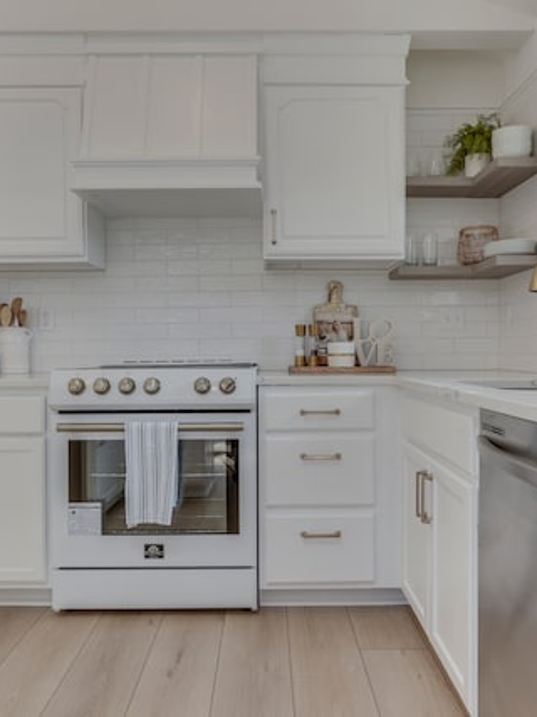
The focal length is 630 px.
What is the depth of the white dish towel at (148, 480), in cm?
230.1
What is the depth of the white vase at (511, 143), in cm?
253.1
